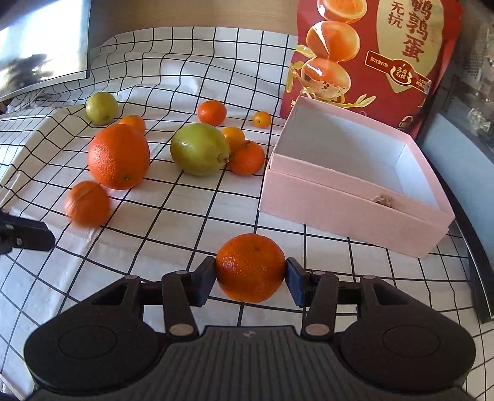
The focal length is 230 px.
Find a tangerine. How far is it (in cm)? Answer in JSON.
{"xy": [250, 266], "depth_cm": 12.1}
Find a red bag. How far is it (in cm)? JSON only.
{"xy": [370, 55], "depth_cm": 25.5}
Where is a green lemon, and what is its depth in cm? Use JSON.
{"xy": [199, 150], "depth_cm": 22.1}
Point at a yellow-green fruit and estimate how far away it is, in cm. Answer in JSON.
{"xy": [101, 108], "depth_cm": 31.2}
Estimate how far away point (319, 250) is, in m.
0.21
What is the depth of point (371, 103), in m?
0.30
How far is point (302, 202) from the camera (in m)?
0.21
